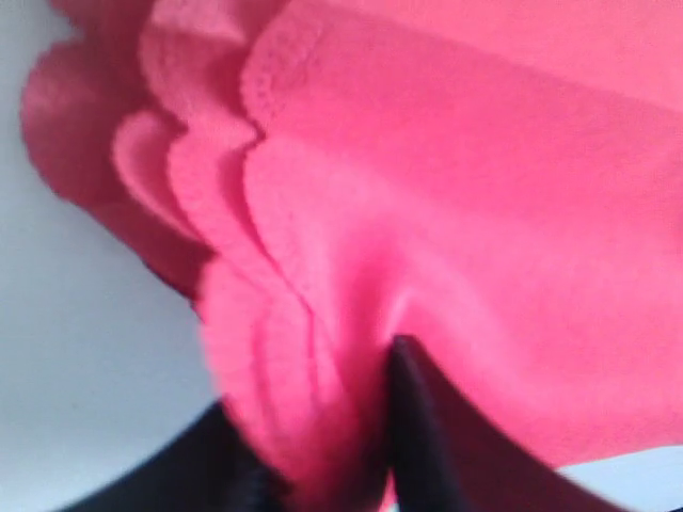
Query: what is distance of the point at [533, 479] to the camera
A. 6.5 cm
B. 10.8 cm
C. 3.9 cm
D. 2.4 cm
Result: A
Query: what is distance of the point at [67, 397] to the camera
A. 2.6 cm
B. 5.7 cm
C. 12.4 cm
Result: C
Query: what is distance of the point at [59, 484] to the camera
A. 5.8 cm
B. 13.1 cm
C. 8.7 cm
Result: B
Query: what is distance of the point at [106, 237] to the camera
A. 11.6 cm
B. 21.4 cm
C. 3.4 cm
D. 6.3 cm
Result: A
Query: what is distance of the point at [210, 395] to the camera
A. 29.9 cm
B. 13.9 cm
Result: B
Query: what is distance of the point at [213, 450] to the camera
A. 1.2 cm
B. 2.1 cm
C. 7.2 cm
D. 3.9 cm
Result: C
